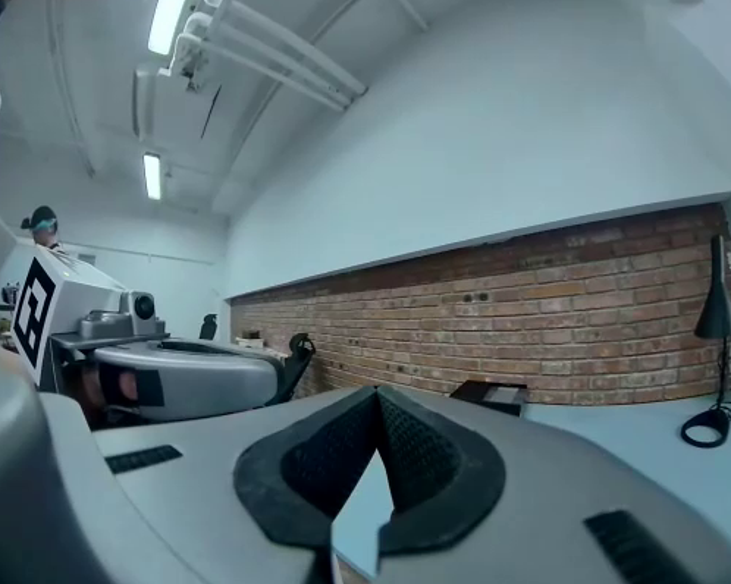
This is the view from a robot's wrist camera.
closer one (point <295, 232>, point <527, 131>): Point <527, 131>
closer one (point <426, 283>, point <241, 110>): Point <426, 283>
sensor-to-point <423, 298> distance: 1.074 m
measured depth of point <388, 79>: 1.142 m
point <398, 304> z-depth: 1.181 m
